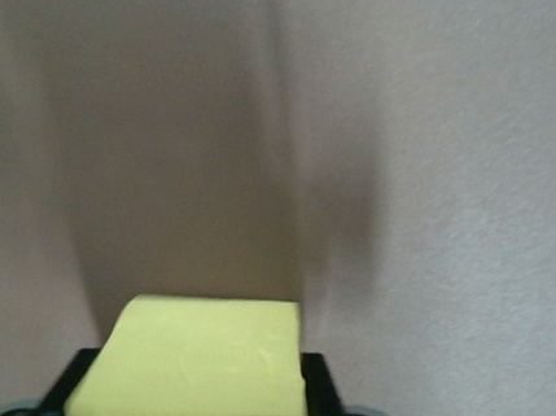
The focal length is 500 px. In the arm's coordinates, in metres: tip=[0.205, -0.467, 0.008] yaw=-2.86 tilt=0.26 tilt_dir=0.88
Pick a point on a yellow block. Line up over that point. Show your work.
Yellow block: at (185, 415)
Spot straight below the gripper: (213, 363)
Gap right in the picture ~ 0.011 m (as if seen from straight overhead; perspective puts the point's pixel left of the landing spot)
Gap up in the picture ~ 0.027 m (as if seen from straight overhead; perspective puts the point's pixel below the landing spot)
Picture right, in the arm's axes = (cos(yaw), sin(yaw)) = (cos(-2.86), sin(-2.86)) = (-0.961, -0.278)
Picture up, in the arm's axes = (-sin(yaw), cos(yaw)) = (0.278, -0.961)
Move = gap right * picture right + gap up * picture up = 0.011 * (-0.961, -0.278) + 0.027 * (0.278, -0.961) = (-0.003, -0.029) m
Goal = tip + move = (0.205, -0.467) + (-0.003, -0.029) = (0.202, -0.496) m
Distance to move = sqrt((-0.003)**2 + (-0.029)**2) = 0.029 m
Lined up before moving (within 0.02 m)? 0.029 >= 0.02, so no
